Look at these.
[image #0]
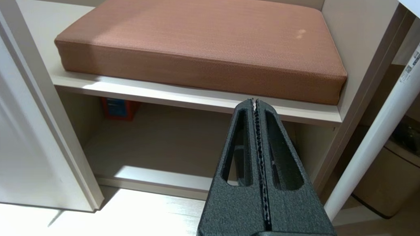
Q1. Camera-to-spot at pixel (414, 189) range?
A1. 28.9 inches.

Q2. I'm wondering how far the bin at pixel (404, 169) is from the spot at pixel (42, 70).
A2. 37.6 inches.

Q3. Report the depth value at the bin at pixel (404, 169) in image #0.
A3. 28.2 inches.

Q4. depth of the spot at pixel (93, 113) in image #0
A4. 39.1 inches.

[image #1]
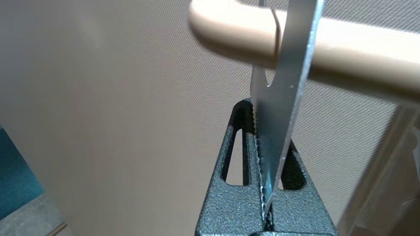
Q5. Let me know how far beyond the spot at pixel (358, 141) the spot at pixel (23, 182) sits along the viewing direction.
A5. 45.1 inches.

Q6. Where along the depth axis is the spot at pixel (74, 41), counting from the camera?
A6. 11.8 inches.

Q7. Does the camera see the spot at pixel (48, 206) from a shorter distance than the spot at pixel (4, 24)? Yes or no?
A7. No.

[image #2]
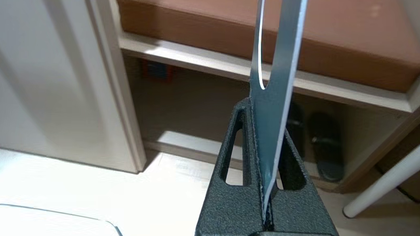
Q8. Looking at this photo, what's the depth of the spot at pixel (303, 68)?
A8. 23.2 inches.

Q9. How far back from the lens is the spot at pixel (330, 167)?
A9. 31.8 inches.

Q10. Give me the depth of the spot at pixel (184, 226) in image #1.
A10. 14.8 inches.

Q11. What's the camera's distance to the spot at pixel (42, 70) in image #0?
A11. 21.9 inches.

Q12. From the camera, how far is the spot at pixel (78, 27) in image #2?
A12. 18.5 inches.

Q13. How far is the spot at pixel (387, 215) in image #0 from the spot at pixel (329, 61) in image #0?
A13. 24.3 inches.

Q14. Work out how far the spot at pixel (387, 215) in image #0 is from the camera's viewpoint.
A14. 33.0 inches.

